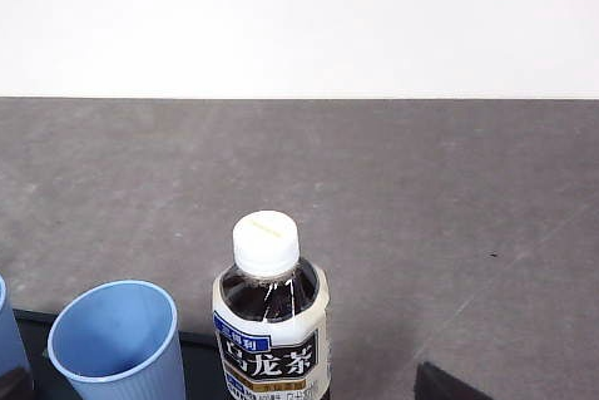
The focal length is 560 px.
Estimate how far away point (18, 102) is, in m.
0.858
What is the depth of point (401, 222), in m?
0.567
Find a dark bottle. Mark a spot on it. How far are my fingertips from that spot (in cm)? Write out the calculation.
Where the fingertips would meet: at (227, 383), depth ≈ 12.3 cm
Dark bottle: at (275, 364), depth ≈ 28.1 cm
Forward = object depth - fingertip depth = 28.1 - 12.3 = 15.8 cm
Right of the fingertips ≈ 2.5 cm
Down from the fingertips ≈ 2.8 cm
Straight-line distance = √(forward² + right² + down²) = √(15.8² + 2.5² + 2.8²) = 16.2 cm
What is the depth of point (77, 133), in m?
0.771
